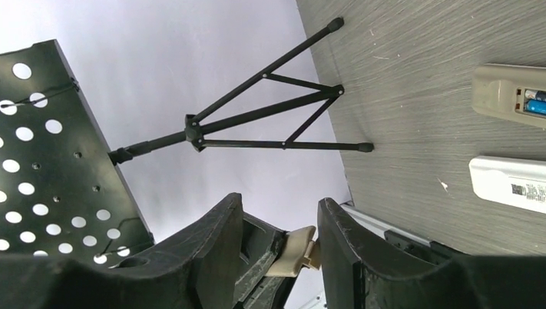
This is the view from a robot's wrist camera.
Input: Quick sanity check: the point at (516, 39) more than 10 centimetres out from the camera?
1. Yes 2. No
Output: 1
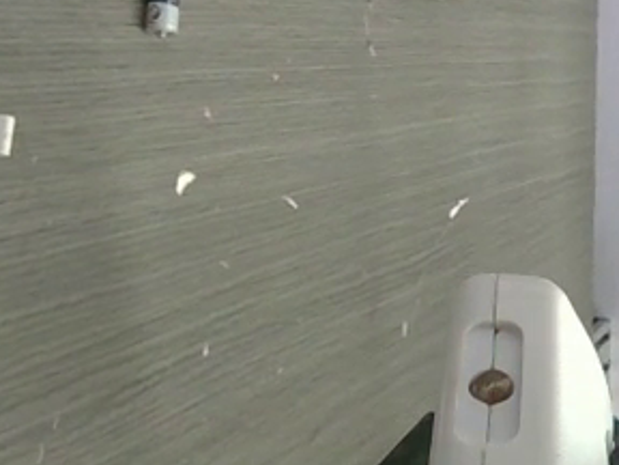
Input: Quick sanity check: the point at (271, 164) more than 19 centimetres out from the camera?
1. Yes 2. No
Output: 1
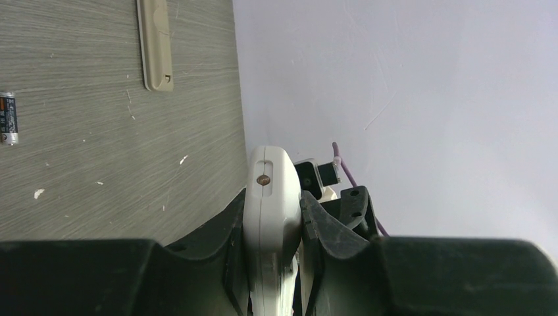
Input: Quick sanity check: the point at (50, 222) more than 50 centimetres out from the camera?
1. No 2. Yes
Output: 1
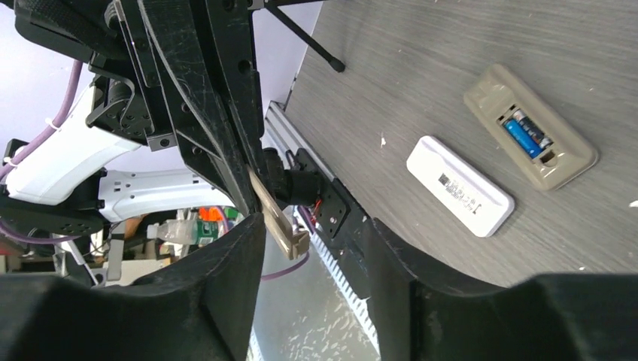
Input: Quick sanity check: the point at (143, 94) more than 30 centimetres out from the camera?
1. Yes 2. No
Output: 2
